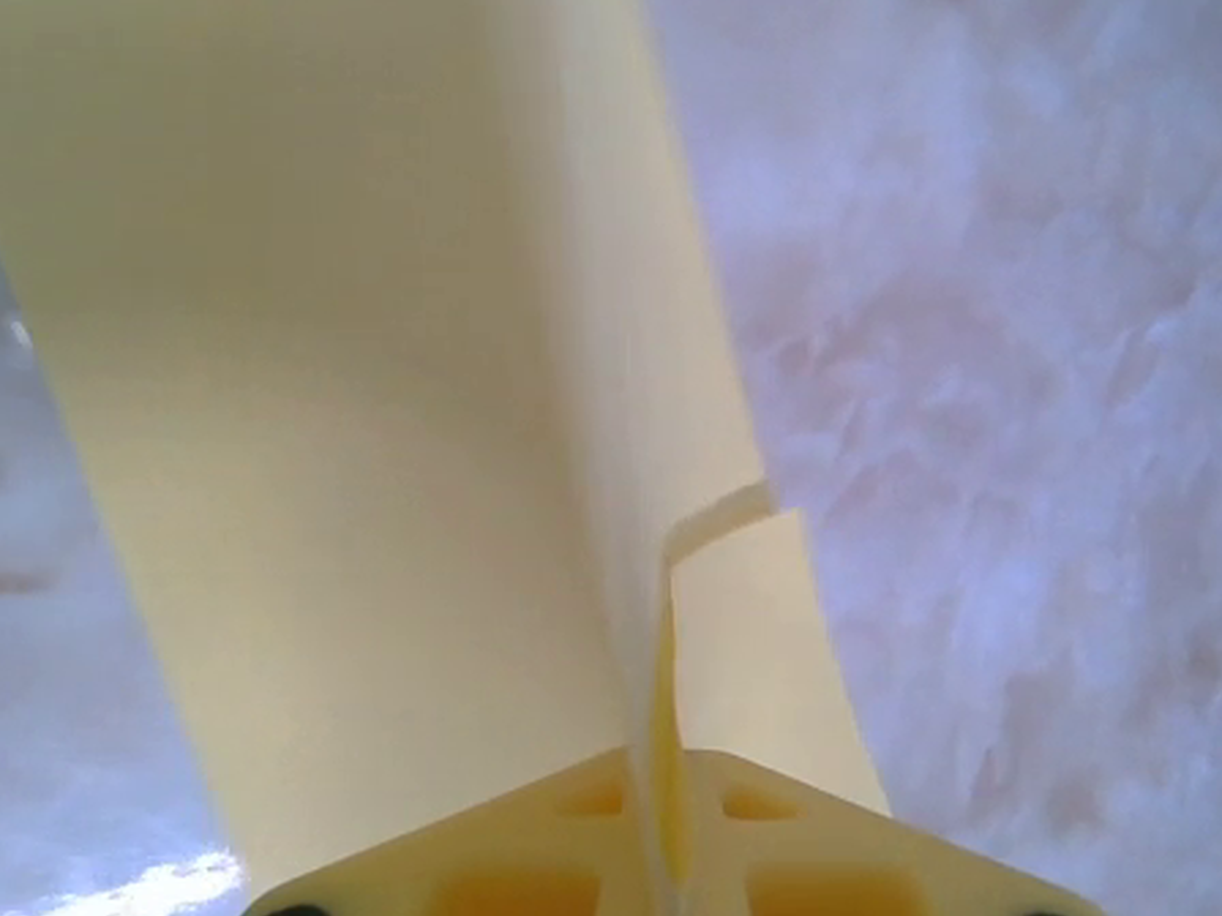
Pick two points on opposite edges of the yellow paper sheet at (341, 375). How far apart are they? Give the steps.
True size: about 10.6 cm
Edges: (81, 454), (707, 266)
Apparent size = sqrt((707 - 81)^2 + (454 - 266)^2) = 654 px
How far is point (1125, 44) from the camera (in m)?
0.267
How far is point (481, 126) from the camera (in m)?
0.169
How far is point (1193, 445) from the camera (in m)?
0.305
